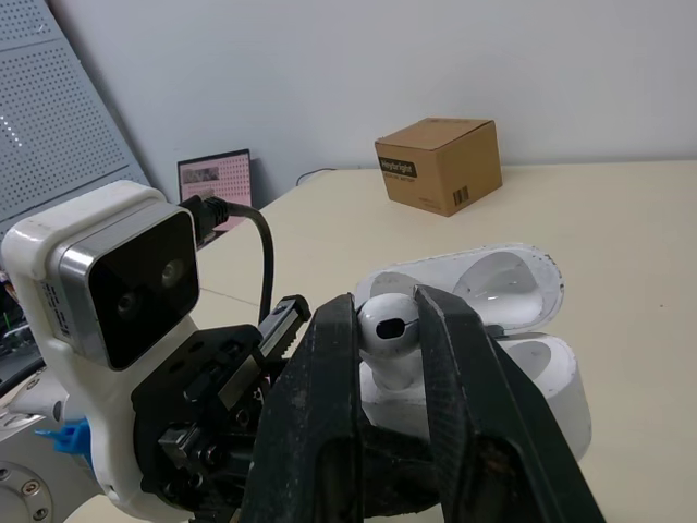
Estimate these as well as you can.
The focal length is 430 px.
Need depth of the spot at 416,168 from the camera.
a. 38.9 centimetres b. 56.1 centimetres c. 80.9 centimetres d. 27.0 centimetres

b

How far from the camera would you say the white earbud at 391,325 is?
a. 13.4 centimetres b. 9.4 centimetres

b

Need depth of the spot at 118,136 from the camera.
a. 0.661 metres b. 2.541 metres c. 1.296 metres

c

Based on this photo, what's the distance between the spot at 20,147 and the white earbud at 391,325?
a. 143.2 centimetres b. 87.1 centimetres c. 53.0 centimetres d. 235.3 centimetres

a

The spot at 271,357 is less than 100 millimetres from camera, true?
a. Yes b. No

b

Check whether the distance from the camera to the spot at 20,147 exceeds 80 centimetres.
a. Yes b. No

a

